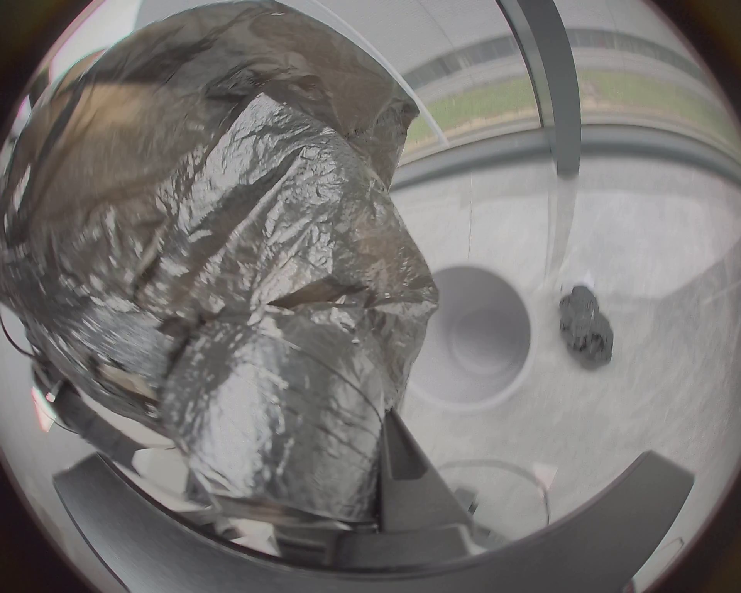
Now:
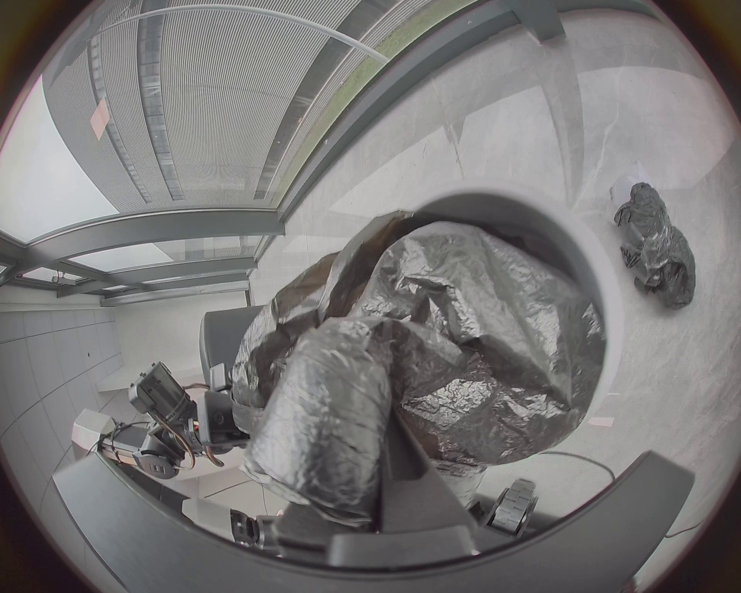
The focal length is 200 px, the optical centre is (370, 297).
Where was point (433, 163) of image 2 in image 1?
[451, 234]
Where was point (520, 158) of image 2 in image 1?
[510, 252]
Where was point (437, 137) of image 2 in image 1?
[460, 218]
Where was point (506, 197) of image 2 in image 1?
[496, 275]
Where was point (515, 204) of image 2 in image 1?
[499, 279]
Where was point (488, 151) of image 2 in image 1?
[491, 240]
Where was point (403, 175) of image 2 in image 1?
[426, 235]
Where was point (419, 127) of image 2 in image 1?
[449, 205]
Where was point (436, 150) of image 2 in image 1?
[456, 227]
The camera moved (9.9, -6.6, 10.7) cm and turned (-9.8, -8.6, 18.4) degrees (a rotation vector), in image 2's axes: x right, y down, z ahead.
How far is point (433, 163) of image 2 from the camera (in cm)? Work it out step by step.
In image 1: (451, 234)
Lens distortion: too large to triangulate
Estimated depth: about 37.2 cm
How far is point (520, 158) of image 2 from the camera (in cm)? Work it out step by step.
In image 1: (510, 252)
Lens distortion: too large to triangulate
Estimated depth: about 23.8 cm
